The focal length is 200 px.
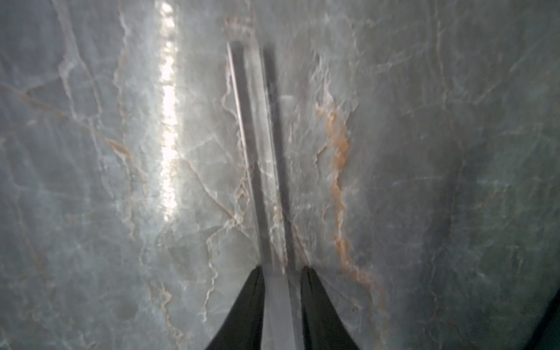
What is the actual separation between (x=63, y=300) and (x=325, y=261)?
0.435 ft

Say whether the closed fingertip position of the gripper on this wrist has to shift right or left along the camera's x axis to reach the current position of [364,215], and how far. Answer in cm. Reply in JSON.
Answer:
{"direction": "right", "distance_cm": 3.8}

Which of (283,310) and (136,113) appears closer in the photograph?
(136,113)

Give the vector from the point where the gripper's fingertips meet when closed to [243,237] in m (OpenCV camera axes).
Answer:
(-0.017, -0.022, -0.004)

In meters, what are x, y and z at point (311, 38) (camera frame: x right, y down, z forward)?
(0.011, -0.045, 0.071)

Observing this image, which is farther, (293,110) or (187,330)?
(187,330)

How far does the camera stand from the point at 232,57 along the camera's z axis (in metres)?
0.072

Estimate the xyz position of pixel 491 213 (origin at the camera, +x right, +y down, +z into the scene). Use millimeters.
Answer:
(98, 18, 91)

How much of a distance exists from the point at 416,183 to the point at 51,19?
0.497 feet

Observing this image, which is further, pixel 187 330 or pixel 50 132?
pixel 187 330

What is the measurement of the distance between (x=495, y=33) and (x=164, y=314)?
7.27 inches

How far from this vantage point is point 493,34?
0.072 meters

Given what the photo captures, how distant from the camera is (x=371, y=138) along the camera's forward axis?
0.265 ft

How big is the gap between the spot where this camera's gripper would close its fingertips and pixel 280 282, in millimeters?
3

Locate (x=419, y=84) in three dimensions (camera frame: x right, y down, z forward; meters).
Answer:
(0.054, -0.031, 0.076)

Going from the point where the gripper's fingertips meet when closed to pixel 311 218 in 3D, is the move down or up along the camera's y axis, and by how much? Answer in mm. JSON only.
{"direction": "up", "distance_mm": 31}

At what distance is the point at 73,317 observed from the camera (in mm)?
102

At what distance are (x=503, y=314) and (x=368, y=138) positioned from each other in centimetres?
12.4

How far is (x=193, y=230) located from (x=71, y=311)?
80 mm

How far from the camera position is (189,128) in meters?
0.078

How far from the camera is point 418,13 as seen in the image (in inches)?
2.75

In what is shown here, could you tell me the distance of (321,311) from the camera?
0.068 metres

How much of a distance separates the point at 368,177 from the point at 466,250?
0.064 meters

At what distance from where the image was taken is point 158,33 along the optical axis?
70mm

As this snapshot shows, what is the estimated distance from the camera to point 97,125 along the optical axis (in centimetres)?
7.7
